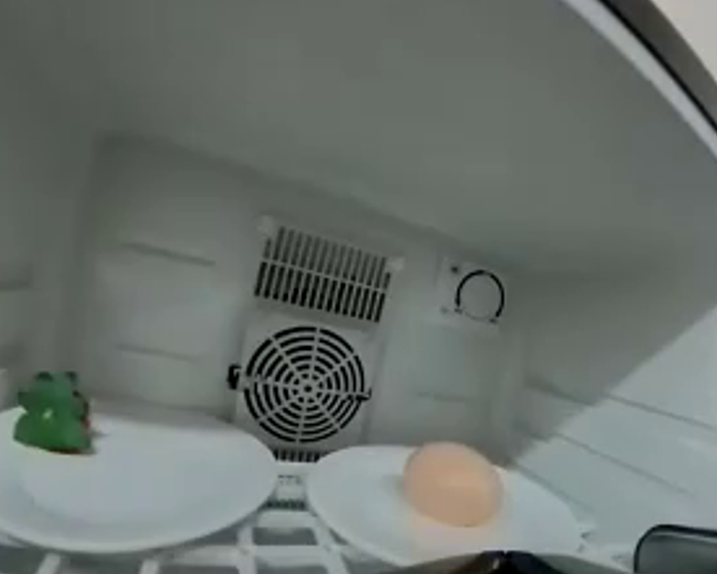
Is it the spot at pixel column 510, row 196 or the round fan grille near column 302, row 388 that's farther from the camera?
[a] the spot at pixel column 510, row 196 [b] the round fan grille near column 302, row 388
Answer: [b]
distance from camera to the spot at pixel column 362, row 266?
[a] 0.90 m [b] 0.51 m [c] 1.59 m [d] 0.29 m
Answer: [d]
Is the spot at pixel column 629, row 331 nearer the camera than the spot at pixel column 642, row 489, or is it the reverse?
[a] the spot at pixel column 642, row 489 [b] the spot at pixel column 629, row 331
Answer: [a]
